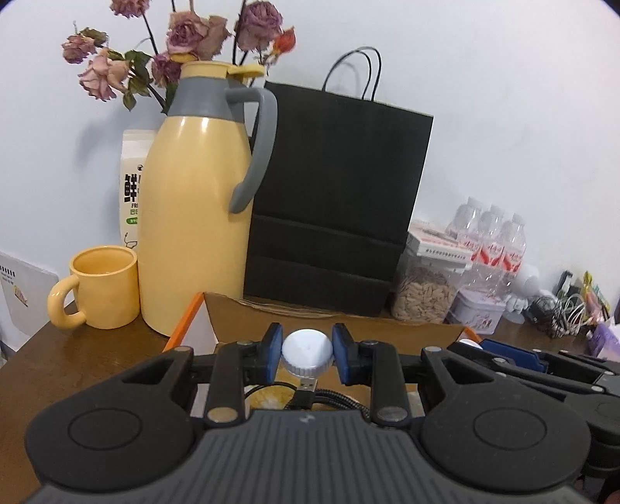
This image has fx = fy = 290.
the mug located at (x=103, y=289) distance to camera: 269 mm
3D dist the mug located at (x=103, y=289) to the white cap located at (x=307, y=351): 275 mm
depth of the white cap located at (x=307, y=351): 127 mm
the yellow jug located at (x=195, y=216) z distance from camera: 269 mm
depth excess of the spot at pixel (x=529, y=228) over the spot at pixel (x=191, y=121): 275 mm
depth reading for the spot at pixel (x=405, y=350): 332 mm
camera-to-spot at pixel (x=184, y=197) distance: 260 mm
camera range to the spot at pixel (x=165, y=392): 64 mm
